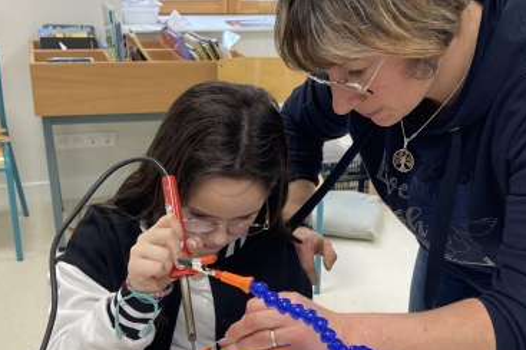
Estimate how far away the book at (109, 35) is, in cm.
277.3
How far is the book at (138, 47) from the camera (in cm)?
279.7
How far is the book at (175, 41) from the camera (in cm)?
283.7
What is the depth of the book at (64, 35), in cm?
289.1
